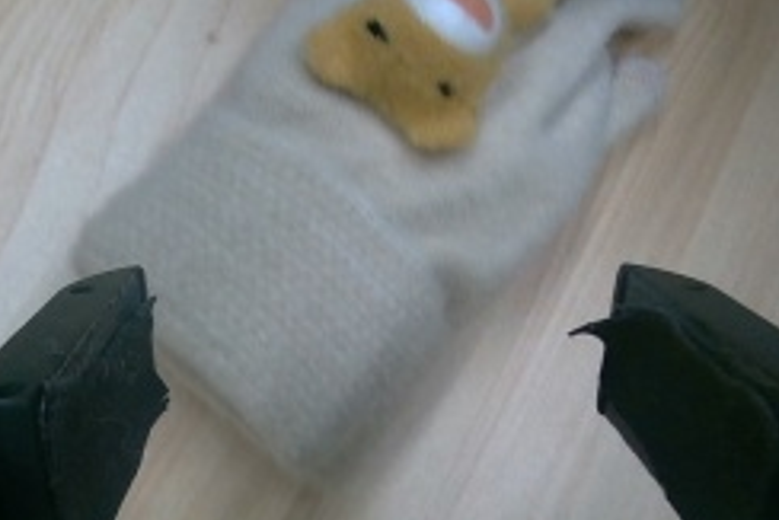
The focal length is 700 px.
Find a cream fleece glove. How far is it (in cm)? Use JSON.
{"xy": [317, 240], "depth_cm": 14.8}
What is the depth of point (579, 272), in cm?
19.9
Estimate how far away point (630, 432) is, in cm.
10.2
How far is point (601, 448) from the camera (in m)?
0.185
